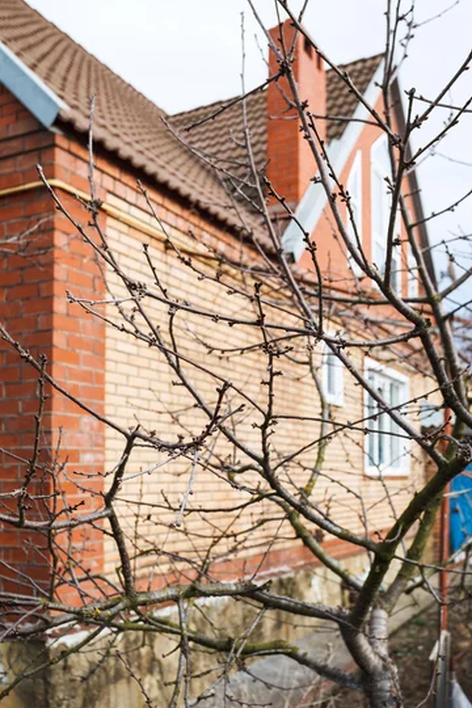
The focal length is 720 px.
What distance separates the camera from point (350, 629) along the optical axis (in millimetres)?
3351

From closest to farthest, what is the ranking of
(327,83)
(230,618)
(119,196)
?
(119,196), (230,618), (327,83)

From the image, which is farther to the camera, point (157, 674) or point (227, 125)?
point (227, 125)

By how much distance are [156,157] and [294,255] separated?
1.96 metres

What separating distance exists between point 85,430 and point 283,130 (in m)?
5.52

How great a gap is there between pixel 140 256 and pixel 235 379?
1.77m

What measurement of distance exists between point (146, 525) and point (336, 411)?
4.42m

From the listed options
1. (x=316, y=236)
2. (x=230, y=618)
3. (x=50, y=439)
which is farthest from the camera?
(x=316, y=236)

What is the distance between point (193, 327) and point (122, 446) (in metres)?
1.41

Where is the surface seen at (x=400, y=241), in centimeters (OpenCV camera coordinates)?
(50, -34, 219)

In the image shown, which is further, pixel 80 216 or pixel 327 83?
pixel 327 83

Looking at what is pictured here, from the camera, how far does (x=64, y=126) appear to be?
4.89 m

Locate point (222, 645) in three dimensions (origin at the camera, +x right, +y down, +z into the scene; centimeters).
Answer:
(-6, 130, 322)

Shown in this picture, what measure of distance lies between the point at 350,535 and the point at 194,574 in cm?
299

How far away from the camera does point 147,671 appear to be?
5.34 metres

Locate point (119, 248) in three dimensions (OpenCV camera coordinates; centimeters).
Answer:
(-87, -79, 543)

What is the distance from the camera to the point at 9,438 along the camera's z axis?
483cm

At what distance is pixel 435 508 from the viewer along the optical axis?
3696mm

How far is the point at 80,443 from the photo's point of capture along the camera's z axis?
4.78m

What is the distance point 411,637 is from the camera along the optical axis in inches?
354

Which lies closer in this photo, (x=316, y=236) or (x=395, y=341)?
(x=395, y=341)

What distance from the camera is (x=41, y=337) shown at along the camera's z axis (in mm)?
4760

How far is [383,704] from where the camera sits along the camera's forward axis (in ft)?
11.1
